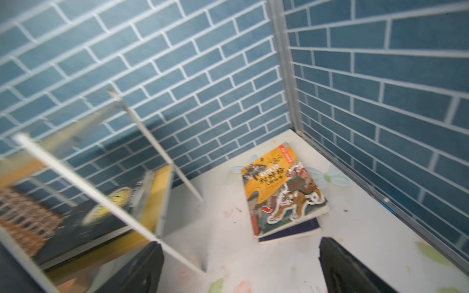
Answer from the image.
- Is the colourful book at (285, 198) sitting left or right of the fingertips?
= right
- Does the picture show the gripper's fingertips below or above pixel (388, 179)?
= below
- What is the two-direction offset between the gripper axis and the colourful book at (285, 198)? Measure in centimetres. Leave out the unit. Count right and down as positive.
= [11.6, 18.3]
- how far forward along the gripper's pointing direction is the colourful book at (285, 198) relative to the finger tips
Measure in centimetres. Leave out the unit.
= 24.3
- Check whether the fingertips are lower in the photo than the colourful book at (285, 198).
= yes
